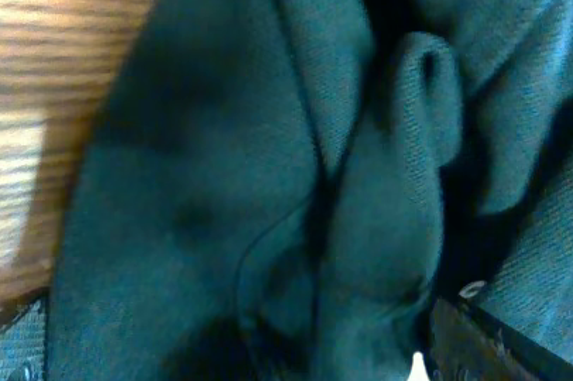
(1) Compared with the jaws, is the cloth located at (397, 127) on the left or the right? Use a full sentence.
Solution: For alignment with the cloth located at (397, 127), the direction of travel is right.
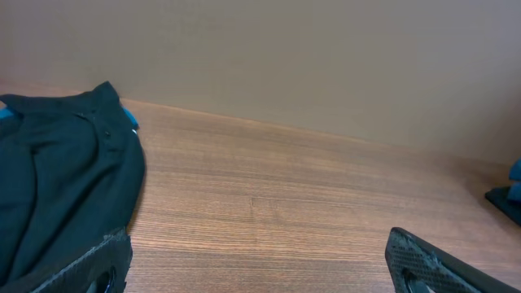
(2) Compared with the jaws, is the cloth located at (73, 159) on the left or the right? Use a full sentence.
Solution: For alignment with the cloth located at (73, 159), the direction of travel is left.
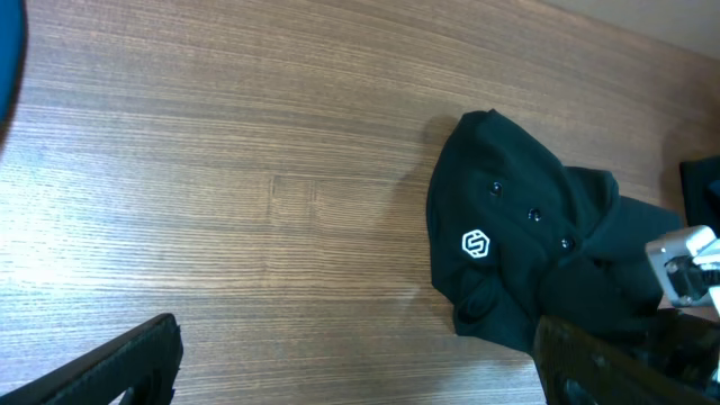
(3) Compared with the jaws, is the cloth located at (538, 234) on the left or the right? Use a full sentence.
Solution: For alignment with the cloth located at (538, 234), the direction of travel is right.
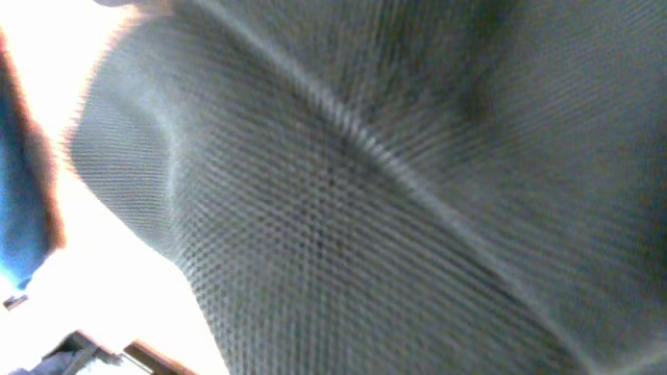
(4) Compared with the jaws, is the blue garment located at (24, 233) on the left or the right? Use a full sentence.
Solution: For alignment with the blue garment located at (24, 233), the direction of travel is left.
